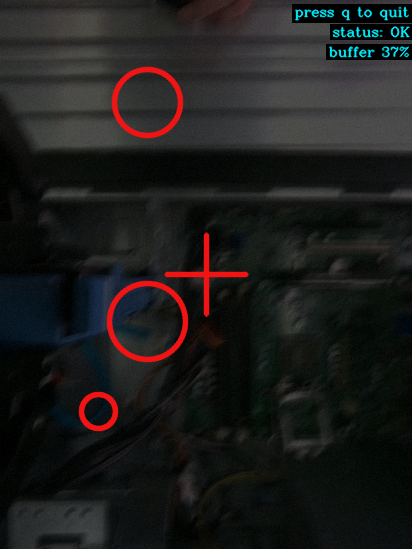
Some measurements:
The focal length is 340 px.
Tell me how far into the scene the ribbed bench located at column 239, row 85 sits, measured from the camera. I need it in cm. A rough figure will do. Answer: ~37 centimetres.
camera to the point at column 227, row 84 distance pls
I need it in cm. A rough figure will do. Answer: ~37 centimetres.
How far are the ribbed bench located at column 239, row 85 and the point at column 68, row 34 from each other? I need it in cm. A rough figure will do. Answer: ~20 centimetres.
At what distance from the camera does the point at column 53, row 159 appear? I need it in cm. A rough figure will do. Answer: ~20 centimetres.
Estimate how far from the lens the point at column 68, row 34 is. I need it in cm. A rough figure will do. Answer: ~37 centimetres.
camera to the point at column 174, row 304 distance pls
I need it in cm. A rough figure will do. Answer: ~33 centimetres.
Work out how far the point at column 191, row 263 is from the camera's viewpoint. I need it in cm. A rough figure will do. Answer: ~30 centimetres.
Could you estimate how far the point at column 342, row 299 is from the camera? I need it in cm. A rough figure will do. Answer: ~36 centimetres.
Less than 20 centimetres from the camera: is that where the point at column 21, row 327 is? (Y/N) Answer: Y.
